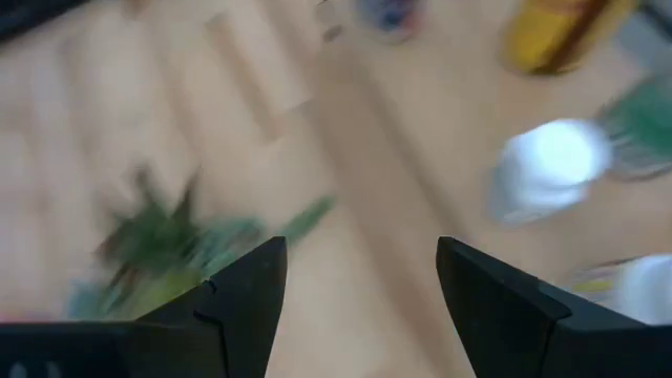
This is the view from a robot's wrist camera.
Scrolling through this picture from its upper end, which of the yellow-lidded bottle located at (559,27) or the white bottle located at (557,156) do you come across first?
the yellow-lidded bottle

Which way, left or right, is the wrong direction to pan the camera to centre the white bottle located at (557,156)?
left

